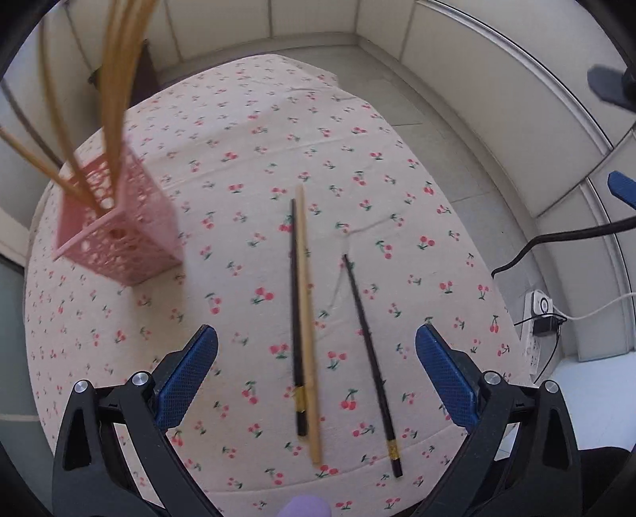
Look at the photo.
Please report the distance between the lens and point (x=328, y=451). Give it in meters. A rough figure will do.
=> 0.15
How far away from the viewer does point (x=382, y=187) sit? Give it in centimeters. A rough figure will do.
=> 23
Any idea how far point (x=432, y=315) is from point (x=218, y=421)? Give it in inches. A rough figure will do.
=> 8
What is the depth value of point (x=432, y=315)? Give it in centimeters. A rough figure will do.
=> 19
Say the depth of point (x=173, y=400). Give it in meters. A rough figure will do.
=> 0.06
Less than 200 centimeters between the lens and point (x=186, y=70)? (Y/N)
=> Y
